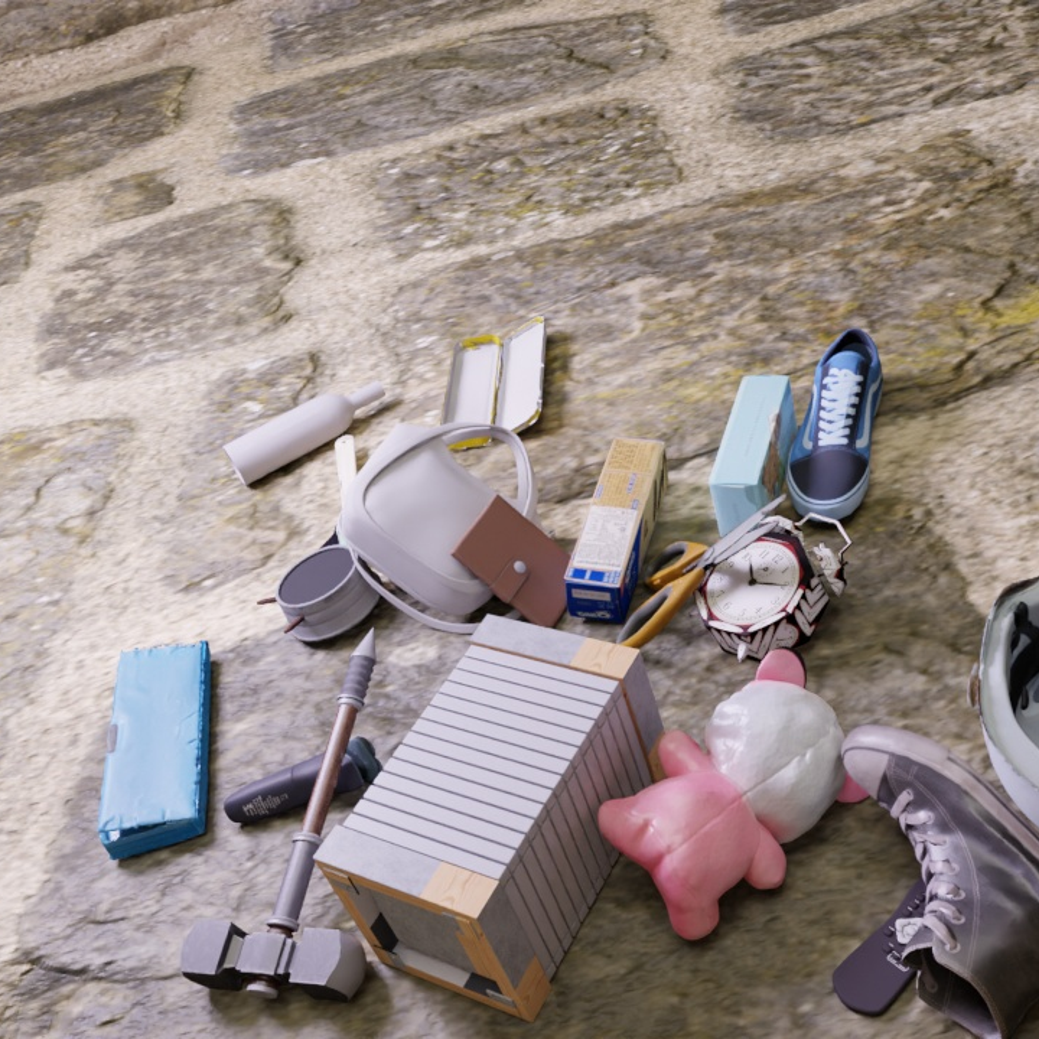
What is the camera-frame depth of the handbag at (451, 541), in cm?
133.3
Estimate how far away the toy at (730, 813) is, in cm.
100.5
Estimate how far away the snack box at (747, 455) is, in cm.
132.4
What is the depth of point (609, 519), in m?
1.270
